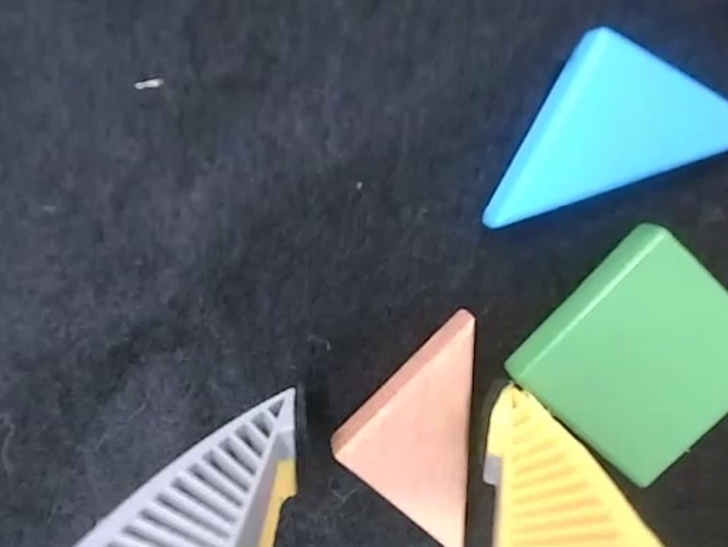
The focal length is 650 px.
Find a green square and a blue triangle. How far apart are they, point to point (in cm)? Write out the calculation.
Green square: at (648, 354), depth ≈ 11.6 cm
Blue triangle: at (624, 119), depth ≈ 10.8 cm
Gap across the image ≈ 4.0 cm
Depth gap = 11.6 - 10.8 = 0.8 cm
Total distance = sqrt(gap across the image^2 + depth gap^2) = sqrt(4.0^2 + 0.8^2) = 4.1 cm
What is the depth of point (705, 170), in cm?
11.7
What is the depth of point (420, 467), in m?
0.12
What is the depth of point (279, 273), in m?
0.12
